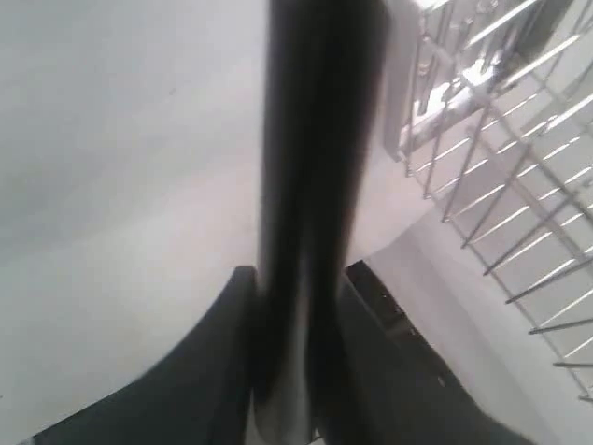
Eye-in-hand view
camera-to-surface at [245, 179] minus camera-to-surface at [91, 120]?
(A) 27.6 centimeters
(B) 8.6 centimeters
(C) 49.4 centimeters
(D) 15.4 centimeters
=> B
I wonder if the surface at [255, 43] is further away from the camera than the surface at [50, 102].
(A) No
(B) Yes
=> B
Would you say the surface at [52, 294] sits under 10 centimeters away from the camera?
(A) Yes
(B) No
=> B
